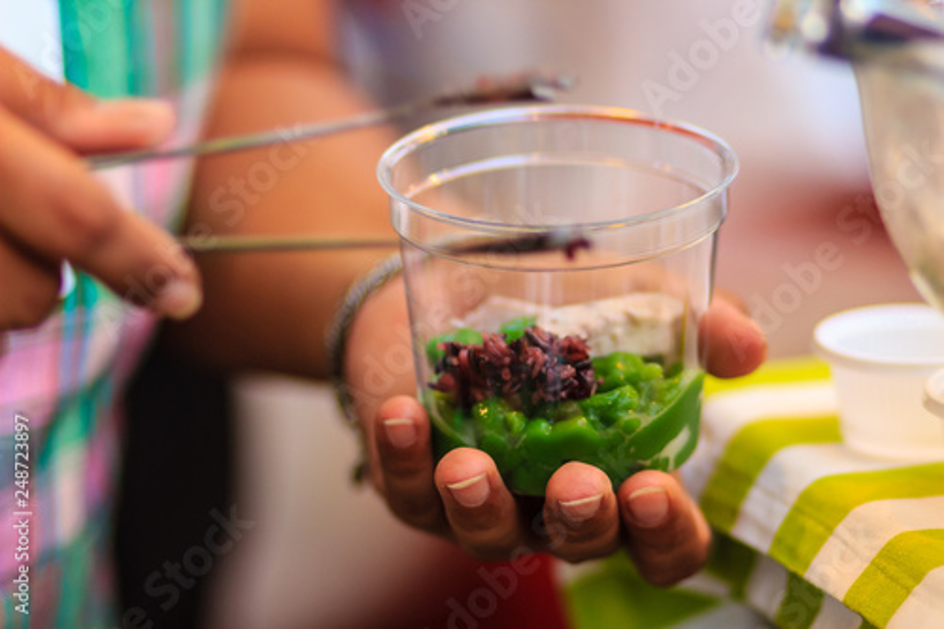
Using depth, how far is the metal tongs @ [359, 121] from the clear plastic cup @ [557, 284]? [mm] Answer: 81 mm
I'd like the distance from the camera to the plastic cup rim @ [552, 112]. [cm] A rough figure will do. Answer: 41 cm
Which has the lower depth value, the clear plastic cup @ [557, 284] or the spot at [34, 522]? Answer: The clear plastic cup @ [557, 284]
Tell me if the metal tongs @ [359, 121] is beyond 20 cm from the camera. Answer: Yes
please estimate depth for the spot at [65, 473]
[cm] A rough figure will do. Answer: 48 cm
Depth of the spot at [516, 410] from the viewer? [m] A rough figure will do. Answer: 0.36 m
